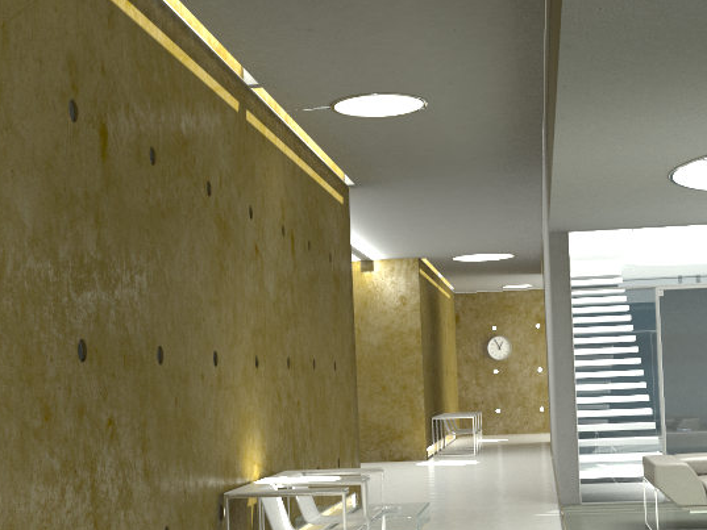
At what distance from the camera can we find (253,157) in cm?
809

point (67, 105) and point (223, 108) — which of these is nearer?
point (67, 105)

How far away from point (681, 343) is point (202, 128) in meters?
6.17

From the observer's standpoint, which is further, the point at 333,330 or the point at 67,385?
the point at 333,330

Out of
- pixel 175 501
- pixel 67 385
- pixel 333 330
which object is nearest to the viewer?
pixel 67 385

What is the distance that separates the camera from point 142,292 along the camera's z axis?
5.67 metres

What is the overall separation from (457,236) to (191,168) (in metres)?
10.1

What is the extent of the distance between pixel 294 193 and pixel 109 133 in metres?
4.06

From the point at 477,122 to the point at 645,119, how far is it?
2.80 m

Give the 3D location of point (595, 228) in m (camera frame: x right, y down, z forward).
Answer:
(2.37, -0.36, 11.40)

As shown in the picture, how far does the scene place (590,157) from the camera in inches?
304

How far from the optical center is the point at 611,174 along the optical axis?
27.6ft

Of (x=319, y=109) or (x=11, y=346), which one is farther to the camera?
(x=319, y=109)

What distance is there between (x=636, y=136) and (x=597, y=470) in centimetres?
508

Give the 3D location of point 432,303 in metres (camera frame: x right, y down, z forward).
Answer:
(1.44, 0.70, 21.17)

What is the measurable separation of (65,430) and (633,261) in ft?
25.8

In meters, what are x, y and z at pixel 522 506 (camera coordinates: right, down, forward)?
(1.65, 2.37, 11.24)

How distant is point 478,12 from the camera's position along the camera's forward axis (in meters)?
6.59

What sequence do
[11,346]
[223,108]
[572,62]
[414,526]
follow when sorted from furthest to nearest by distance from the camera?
[414,526] → [223,108] → [572,62] → [11,346]

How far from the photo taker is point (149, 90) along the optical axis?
5.98 m

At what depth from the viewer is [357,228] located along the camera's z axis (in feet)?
50.0

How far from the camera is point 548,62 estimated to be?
7611 mm

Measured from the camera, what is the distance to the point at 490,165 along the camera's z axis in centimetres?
1115
